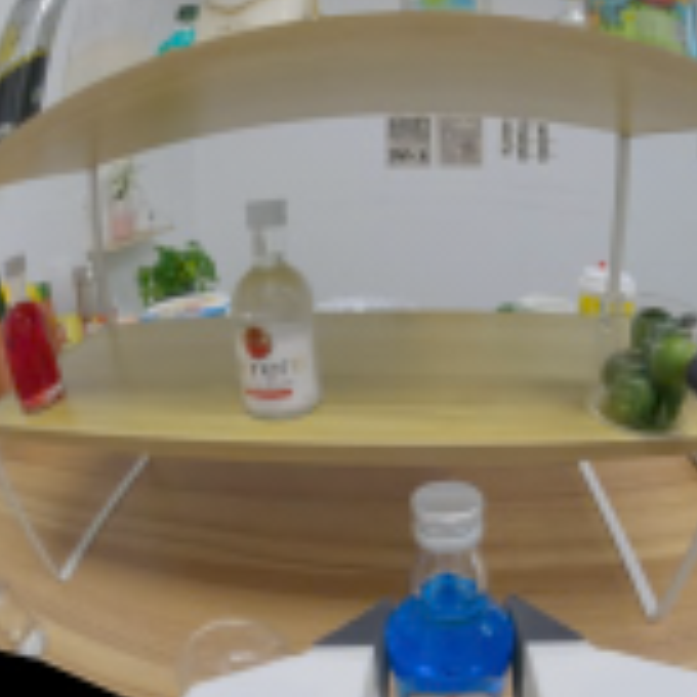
Q: Please estimate how far the two-tier shelf at (376, 412) lies from the blue bottle at (448, 643). Report lengths in inches.
A: 5.1
Q: Given 5 inches, is the two-tier shelf at (376, 412) nearer the camera than that? (yes/no)
A: No
Q: Quick one: depth of point (345, 381)? Report lengths in inches.
A: 9.6
Q: Estimate the camera's range to point (494, 371). Report lengths in inches.
A: 9.6
Q: Now determine: point (586, 607) or the blue bottle at (448, 643), which is farther from the camera?
A: point (586, 607)
Q: Is point (115, 207) less than 21 inches away from where the picture was taken? (yes/no)
A: No
Q: So how far away from us is point (622, 125) in this picture? Report lengths in inches.
A: 9.7
Q: How far is point (412, 212) from me, looking through this camera? Report lengths in inches.
A: 74.5
